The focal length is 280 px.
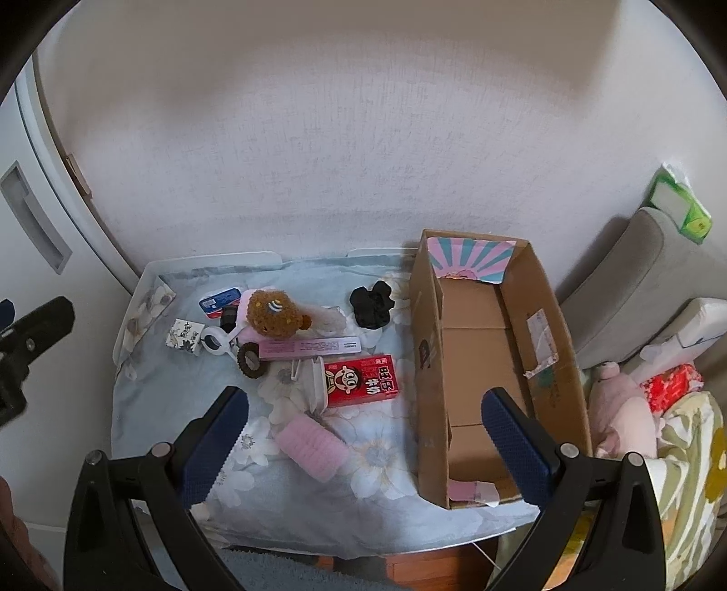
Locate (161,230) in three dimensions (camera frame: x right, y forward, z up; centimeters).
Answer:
(-33.1, 35.5, 13.1)

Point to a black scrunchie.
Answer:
(373, 302)

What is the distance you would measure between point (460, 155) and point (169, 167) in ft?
1.23

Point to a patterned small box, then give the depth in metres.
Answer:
(183, 336), 0.362 metres

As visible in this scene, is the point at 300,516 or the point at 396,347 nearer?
the point at 300,516

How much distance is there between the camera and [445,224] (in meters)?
0.38

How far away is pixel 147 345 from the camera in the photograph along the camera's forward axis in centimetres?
36.2

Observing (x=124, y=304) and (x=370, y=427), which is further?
(x=124, y=304)

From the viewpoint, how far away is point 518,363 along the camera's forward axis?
35.3 cm

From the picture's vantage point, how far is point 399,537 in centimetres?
24.3

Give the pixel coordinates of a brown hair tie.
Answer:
[250,358]

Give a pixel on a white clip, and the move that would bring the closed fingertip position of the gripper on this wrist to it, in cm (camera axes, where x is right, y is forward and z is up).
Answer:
(216,341), offset (-21.4, 23.2, -0.9)

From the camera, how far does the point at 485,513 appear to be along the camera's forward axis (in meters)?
0.25

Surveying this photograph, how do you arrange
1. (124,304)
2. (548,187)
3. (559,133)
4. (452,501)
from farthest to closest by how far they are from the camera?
1. (124,304)
2. (548,187)
3. (559,133)
4. (452,501)

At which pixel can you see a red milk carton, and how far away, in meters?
[363, 379], 0.320 meters

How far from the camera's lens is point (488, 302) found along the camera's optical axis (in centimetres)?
40.3

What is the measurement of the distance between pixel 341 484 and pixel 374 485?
0.04m

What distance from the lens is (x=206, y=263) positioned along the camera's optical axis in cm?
42.3

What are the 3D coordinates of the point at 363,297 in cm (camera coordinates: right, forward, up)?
(-0.1, 36.8, 1.7)

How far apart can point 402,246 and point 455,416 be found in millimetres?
261

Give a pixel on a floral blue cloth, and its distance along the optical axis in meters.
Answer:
[363,490], 0.276 meters

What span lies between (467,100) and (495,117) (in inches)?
1.64

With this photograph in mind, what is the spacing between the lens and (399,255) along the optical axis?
1.404ft
